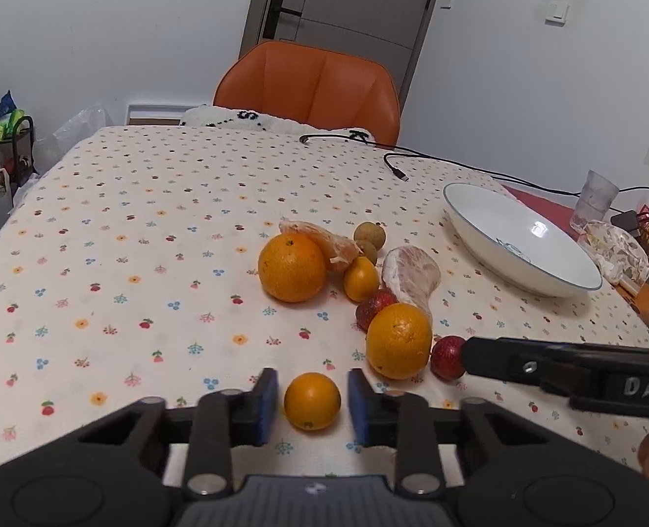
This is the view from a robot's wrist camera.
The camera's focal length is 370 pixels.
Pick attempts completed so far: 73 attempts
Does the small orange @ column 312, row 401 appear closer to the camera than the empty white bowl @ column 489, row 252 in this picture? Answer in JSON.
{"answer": true}

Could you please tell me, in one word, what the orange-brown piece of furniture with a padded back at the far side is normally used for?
Sitting

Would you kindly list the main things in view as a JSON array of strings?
["oranges", "pale peeled fruit segments", "dark red round fruits", "brown round fruits", "white bowl", "clear cup", "black cable", "chair", "patterned tablecloth", "door", "black gripper"]

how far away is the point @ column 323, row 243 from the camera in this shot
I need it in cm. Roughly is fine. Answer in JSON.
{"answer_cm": 22}

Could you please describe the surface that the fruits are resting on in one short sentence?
The fruits are on a table covered with a pale cloth that has a small colourful fruit and flower pattern.

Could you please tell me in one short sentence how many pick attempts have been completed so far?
So far, 73 attempts have been completed.

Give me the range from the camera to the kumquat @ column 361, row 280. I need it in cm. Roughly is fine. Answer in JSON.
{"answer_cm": 23}

